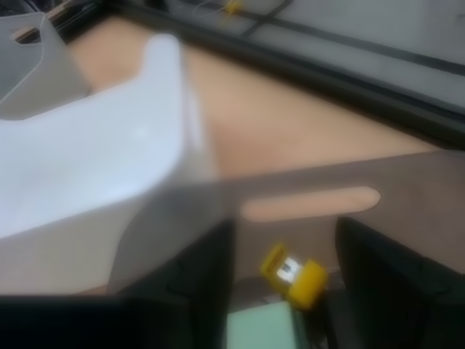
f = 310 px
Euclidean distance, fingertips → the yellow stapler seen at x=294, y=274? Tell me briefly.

Close to 1.4 inches.

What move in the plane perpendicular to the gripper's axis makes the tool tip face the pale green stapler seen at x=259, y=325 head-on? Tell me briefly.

Correction is 0.4 inches to the left and 1.8 inches down.

